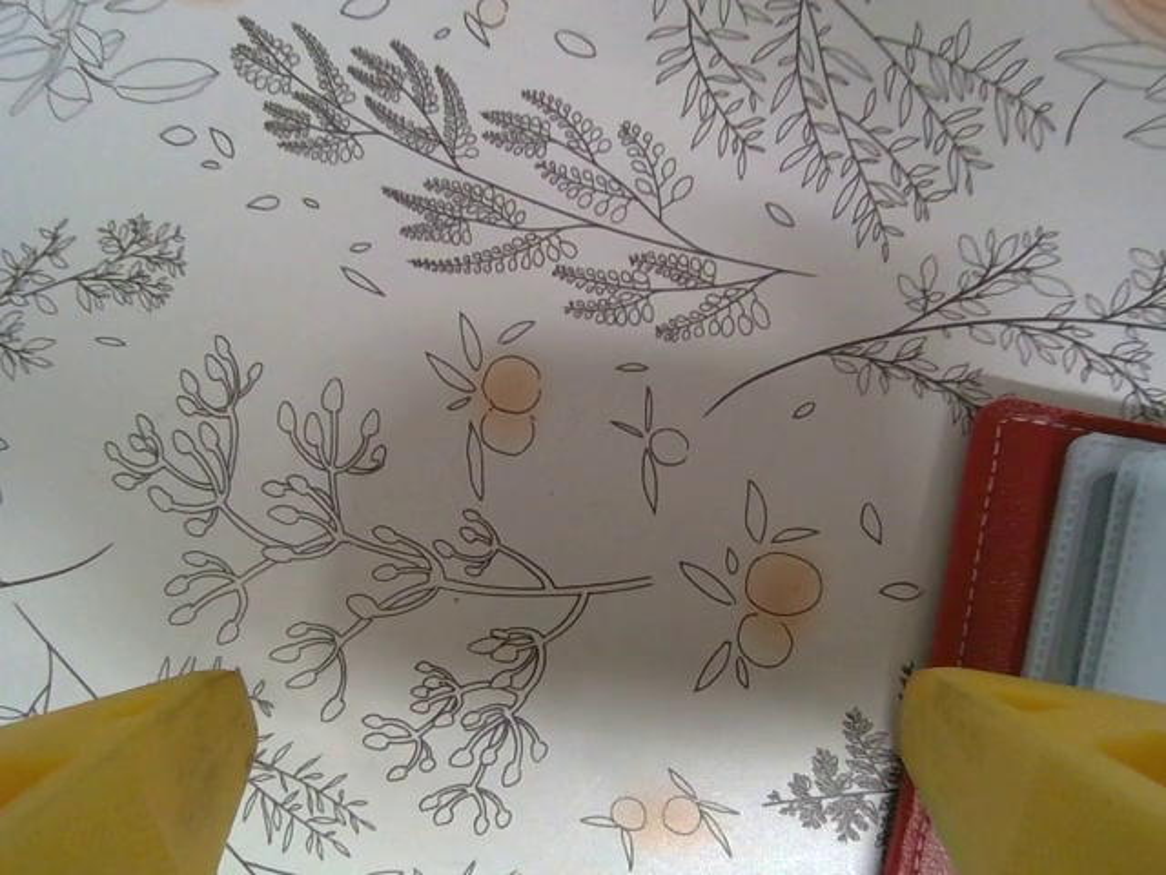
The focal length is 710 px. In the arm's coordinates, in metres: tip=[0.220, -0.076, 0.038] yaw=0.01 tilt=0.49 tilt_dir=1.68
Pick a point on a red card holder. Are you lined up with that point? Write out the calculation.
Red card holder: pixel (1022, 438)
Where the gripper would land: (610, 643)
Offset right in the picture ≈ 0.069 m
Offset up in the picture ≈ 0.034 m
Picture right, in the arm's axes = (cos(yaw), sin(yaw)) = (cos(0.01), sin(0.01)) = (1.000, 0.010)
Picture up, in the arm's axes = (-sin(yaw), cos(yaw)) = (-0.010, 1.000)
Move = offset right · picture right + offset up · picture up = 0.069 · (1.000, 0.010) + 0.034 · (-0.010, 1.000) = (0.069, 0.035) m
Target = tip + move = (0.220, -0.076) + (0.069, 0.035) = (0.289, -0.041) m
Distance to move = √(0.069² + 0.035²) = 0.077 m
Lined up (within 0.02 m)? 0.077 ≥ 0.02, so no
